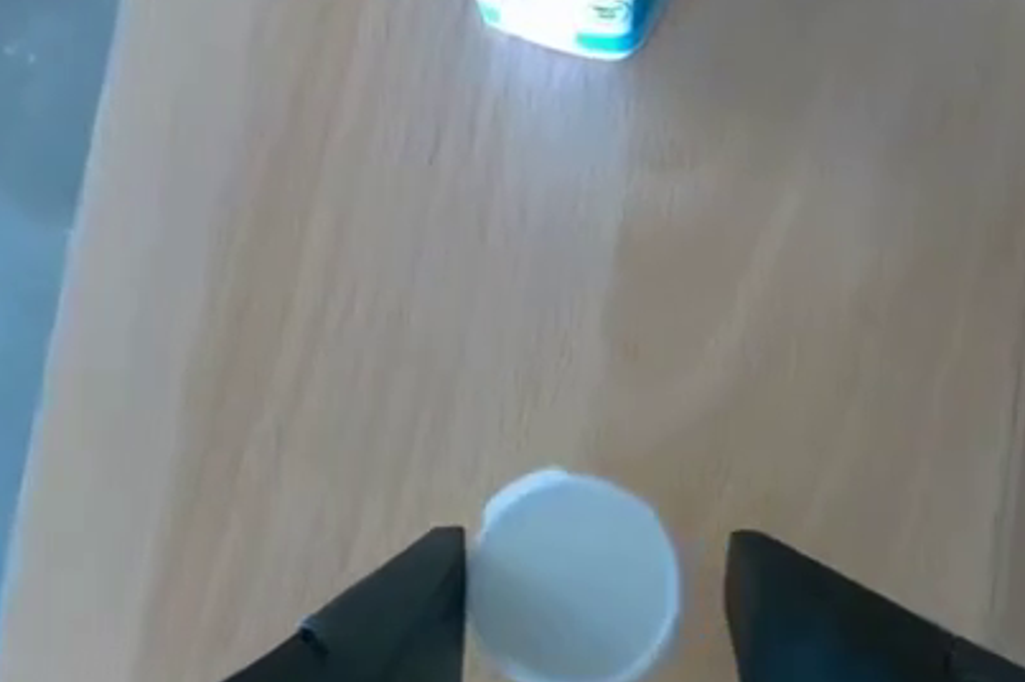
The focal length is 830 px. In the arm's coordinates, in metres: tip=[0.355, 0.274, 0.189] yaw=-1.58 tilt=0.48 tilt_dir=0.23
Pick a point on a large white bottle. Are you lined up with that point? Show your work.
Large white bottle: pixel (578, 8)
Going straight down, the gripper lands at: (613, 571)
Offset right in the image ≈ -0.007 m
Offset up in the image ≈ 0.099 m
Image right, in the arm's axes = (cos(yaw), sin(yaw)) = (cos(-1.58), sin(-1.58)) = (-0.009, -1.000)
Image up, in the arm's axes = (-sin(yaw), cos(yaw)) = (1.000, -0.009)
Move = offset right × image right + offset up × image up = -0.007 × (-0.009, -1.000) + 0.099 × (1.000, -0.009) = (0.099, 0.006) m
New position = tip + move = (0.355, 0.274) + (0.099, 0.006) = (0.454, 0.280) m
Distance to move = √(0.099² + 0.006²) = 0.099 m
Lined up (within 0.02 m)? 0.099 ≥ 0.02, so no
